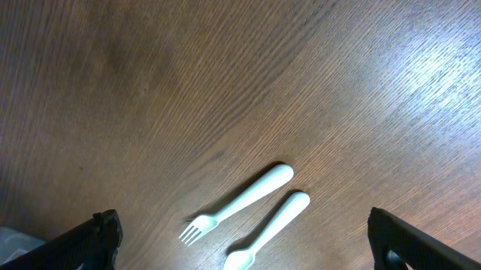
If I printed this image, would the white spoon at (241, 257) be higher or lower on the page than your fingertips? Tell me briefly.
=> In the image, the white spoon at (241, 257) appears lower than the fingertips.
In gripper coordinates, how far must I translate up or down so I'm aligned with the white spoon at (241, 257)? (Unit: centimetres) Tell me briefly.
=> Move the gripper 19.7 cm down.
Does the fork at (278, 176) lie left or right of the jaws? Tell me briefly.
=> For the fork at (278, 176), it's right.
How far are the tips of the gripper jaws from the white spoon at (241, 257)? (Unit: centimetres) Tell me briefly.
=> The white spoon at (241, 257) is 24.3 cm away.
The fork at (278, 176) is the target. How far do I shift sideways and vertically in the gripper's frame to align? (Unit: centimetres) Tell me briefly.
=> It's 4.0 cm right and 7.0 cm down.
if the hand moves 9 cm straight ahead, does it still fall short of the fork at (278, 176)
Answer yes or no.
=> yes
